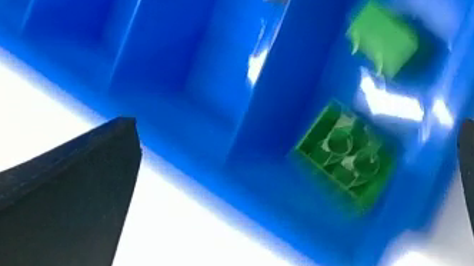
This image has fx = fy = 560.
Given a 2 inches finger opening, is the green square brick seen at (389, 43) too wide? no
With the gripper camera fixed, should the green square brick seen at (389, 43) be shifted right or left to centre it horizontally? left
